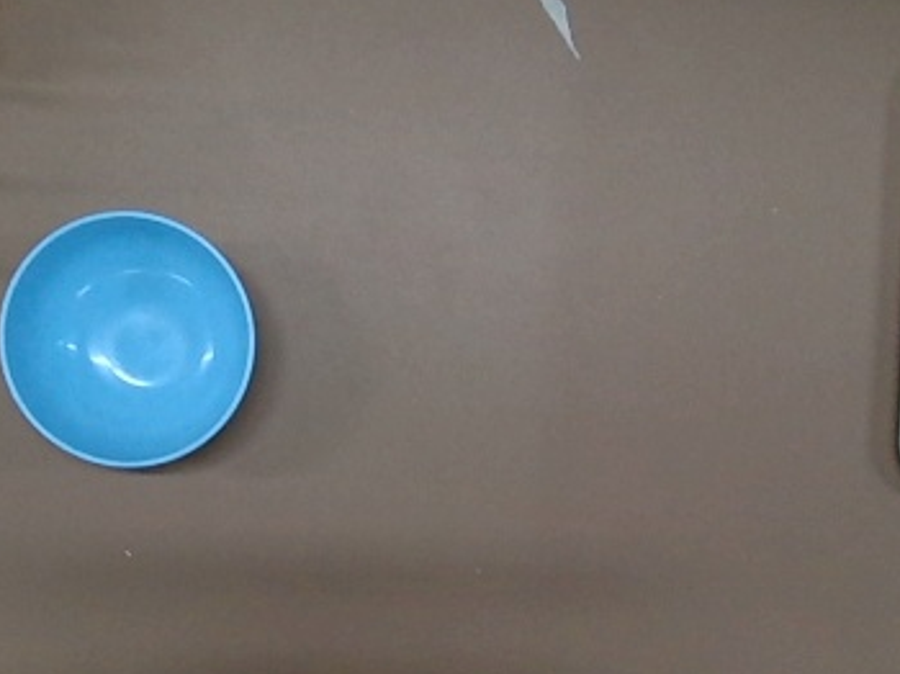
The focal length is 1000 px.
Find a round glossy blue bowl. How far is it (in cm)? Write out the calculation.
Pixel: (124, 330)
Edge pixels: (127, 212), (127, 466)
Size in pixels = 466 − 212 = 254 px
Physical size ≈ 13.6 cm
Distance from the camera = focal length × physical size ÷ size in pixels = 1000 × 13.6 ÷ 254 = 53.5 cm
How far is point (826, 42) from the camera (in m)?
0.572
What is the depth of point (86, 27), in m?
0.562
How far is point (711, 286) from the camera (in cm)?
58.2
